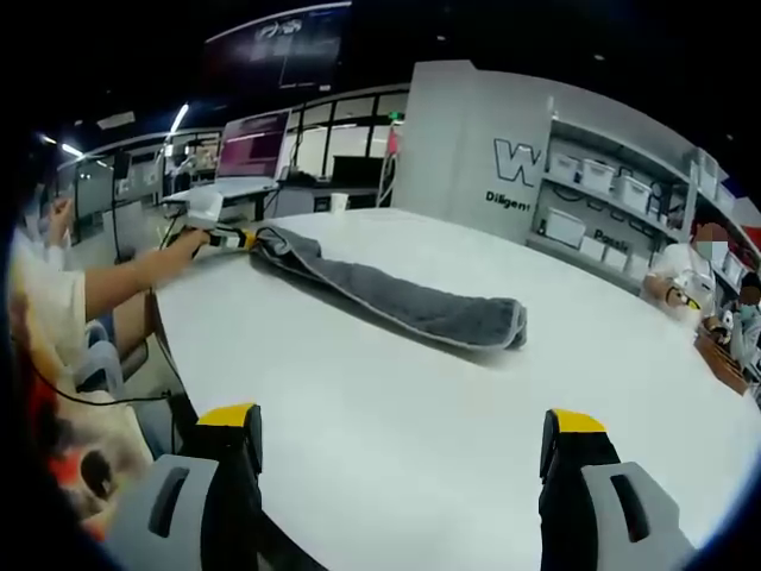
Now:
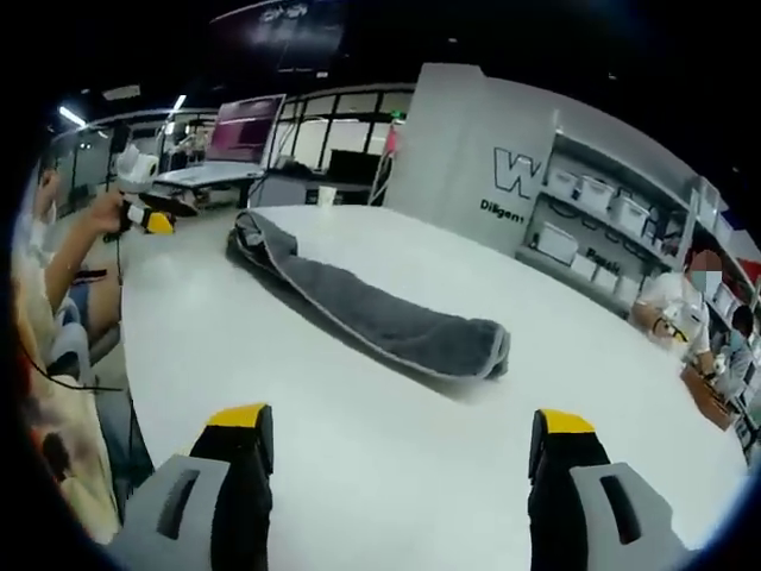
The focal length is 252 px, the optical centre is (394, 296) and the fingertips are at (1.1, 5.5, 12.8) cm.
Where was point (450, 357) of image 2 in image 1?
[477, 330]
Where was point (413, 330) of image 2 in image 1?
[441, 311]
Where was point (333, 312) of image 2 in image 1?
[371, 303]
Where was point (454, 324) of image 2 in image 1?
[477, 303]
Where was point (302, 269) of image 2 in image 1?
[334, 270]
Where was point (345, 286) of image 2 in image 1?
[375, 280]
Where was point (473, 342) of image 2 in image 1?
[495, 316]
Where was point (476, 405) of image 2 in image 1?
[502, 370]
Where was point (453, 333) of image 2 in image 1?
[477, 311]
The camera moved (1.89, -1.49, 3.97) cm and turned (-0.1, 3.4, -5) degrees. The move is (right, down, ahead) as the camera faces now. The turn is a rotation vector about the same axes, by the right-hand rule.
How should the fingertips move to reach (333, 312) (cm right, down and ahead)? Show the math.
Match in image 1: (371, 303)
Lens distortion: too large to triangulate
Estimated depth ≈ 28.7 cm
Right of the camera = (x - centre x) * depth / focal length = (333 - 394) * 28.7 / 252 = -6.9 cm
Down from the camera = (y - centre y) * depth / focal length = (312 - 296) * 28.7 / 252 = 1.8 cm
Offset = (right, down, depth) - fingertips = (-6.9, 1.8, 28.7) - (1.1, 5.5, 12.8) = (-8.0, -3.7, 15.9) cm
Would the fingertips close on that exact spot? no
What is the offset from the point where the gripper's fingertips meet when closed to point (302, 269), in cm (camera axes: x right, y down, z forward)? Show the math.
Match in image 1: (334, 270)
Lens distortion: too large to triangulate
Estimated depth ≈ 33.4 cm
Right of the camera ≈ -12.8 cm
Down from the camera ≈ -3.7 cm
Offset = (right, down, depth) - fingertips = (-12.8, -3.7, 33.4) - (1.1, 5.5, 12.8) = (-13.9, -9.2, 20.6) cm
Would the fingertips close on that exact spot? no
